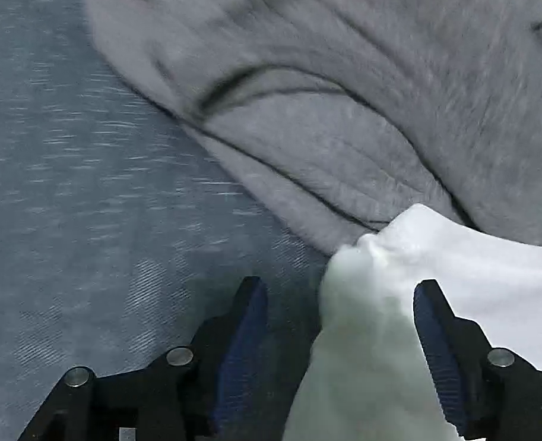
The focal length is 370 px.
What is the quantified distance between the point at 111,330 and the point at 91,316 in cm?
1.1

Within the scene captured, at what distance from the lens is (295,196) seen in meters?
0.173

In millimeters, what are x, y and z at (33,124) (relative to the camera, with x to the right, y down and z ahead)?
(-150, -53, 185)

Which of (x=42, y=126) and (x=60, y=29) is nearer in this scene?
(x=42, y=126)

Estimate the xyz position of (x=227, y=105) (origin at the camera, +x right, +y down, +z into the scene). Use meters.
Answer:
(-0.023, -0.055, 0.171)

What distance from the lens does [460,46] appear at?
163mm

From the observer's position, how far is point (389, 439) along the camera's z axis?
141 mm

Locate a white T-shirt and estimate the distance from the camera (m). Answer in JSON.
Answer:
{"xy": [516, 306], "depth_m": 0.165}

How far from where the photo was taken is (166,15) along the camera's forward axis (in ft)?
0.508

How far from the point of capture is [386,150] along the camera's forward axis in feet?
0.567

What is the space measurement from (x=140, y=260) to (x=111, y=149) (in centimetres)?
6.5

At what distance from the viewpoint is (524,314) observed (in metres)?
0.164

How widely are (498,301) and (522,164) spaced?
0.291ft

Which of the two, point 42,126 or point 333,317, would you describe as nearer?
point 333,317

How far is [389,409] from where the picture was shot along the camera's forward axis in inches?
5.79

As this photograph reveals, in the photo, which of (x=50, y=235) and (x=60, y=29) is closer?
(x=50, y=235)

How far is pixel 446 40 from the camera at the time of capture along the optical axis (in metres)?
0.162

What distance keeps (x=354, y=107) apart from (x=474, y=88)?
72 millimetres
